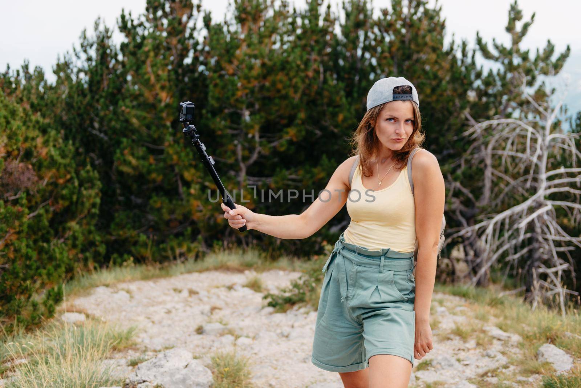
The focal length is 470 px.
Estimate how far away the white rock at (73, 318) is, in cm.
518.8
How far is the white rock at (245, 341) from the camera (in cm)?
478.9
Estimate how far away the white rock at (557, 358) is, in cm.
389.5
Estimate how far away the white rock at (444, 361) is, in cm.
416.4
